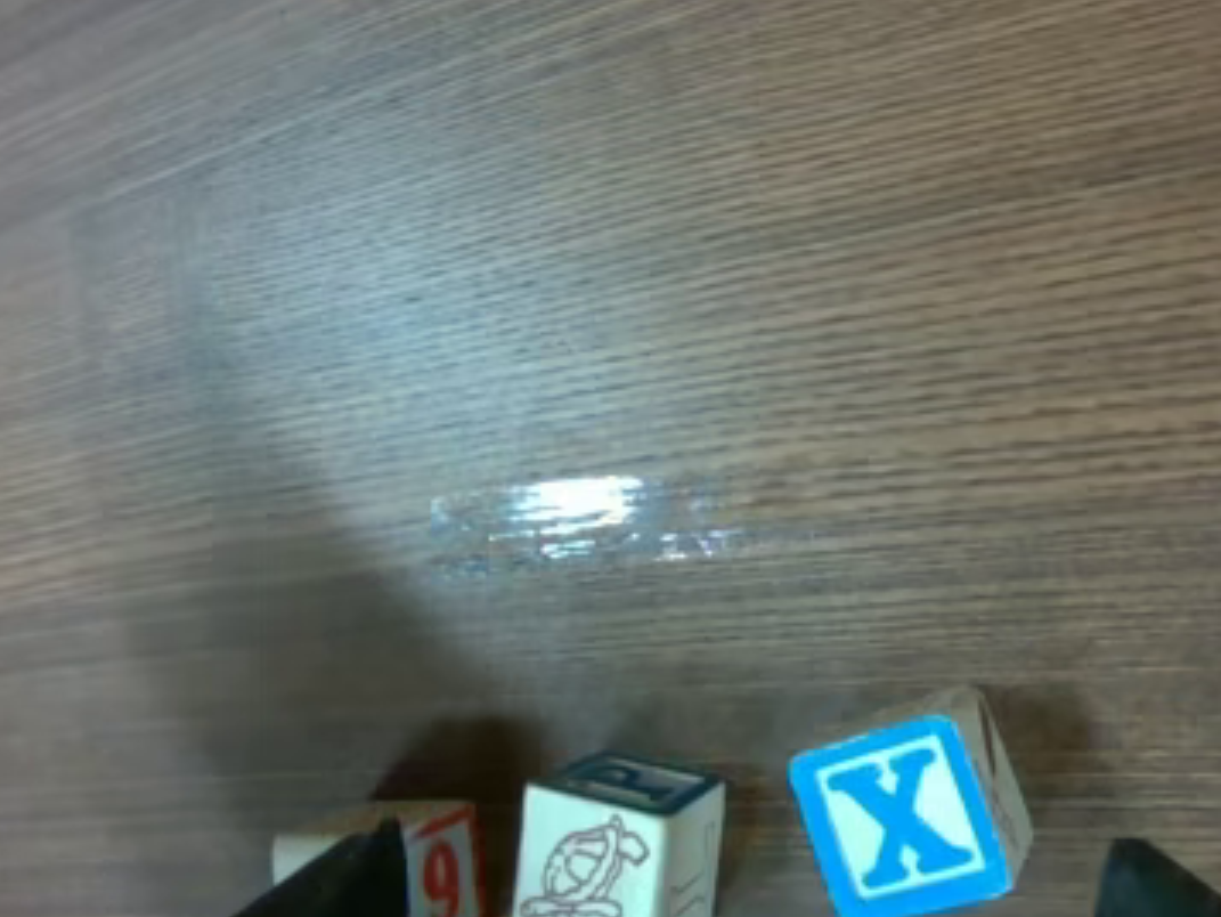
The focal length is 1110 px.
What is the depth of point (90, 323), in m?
0.286
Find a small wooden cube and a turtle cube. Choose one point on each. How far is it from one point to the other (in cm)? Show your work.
Small wooden cube: pixel (908, 785), depth ~ 17.7 cm
Turtle cube: pixel (617, 860), depth ~ 19.7 cm
Offset in the image plane ~ 5.2 cm
Depth offset = 19.7 - 17.7 = 2.0 cm
Straight-line distance = sqrt(offset in the image plane**2 + depth offset**2) = sqrt(5.2**2 + 2.0**2) = 5.6 cm
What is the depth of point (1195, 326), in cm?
19.0
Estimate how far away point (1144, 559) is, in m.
0.193
